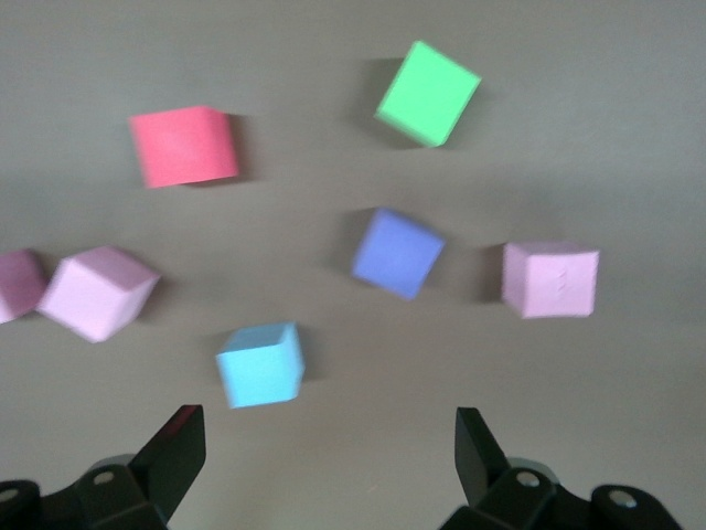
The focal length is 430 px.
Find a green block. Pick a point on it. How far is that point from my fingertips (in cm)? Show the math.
Where the fingertips would meet: at (329, 431), depth ≈ 16.4 cm
Green block: at (427, 96), depth ≈ 34.6 cm
Forward = object depth − fingertip depth = 34.6 − 16.4 = 18.2 cm
Right of the fingertips ≈ 6.8 cm
Down from the fingertips ≈ -20.3 cm
Straight-line distance = √(forward² + right² + down²) = √(18.2² + 6.8² + (-20.3)²) = 28.1 cm
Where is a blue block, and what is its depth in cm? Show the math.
Location: (398, 251)
Edges: (363, 238), (430, 270)
Span in the image = √((430 − 363)² + (270 − 238)²) = 74 px
Physical span ≈ 6.7 cm
Depth = focal length × physical span ÷ span in the image = 430 × 6.7 ÷ 74 = 38.9 cm
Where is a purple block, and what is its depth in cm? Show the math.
Location: (547, 275)
Edges: (503, 279), (596, 279)
Span in the image = 596 − 503 = 93 px
Physical span ≈ 8.5 cm
Depth = focal length × physical span ÷ span in the image = 430 × 8.5 ÷ 93 = 39.3 cm
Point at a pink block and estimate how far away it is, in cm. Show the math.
Location: (182, 144)
Edges: (138, 153), (232, 138)
Span in the image = √((232 − 138)² + (153 − 138)²) = 95 px
Physical span ≈ 8.3 cm
Depth = focal length × physical span ÷ span in the image = 430 × 8.3 ÷ 95 = 37.6 cm
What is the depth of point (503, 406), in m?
0.492
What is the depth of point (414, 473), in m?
0.515
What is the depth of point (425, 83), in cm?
34.3
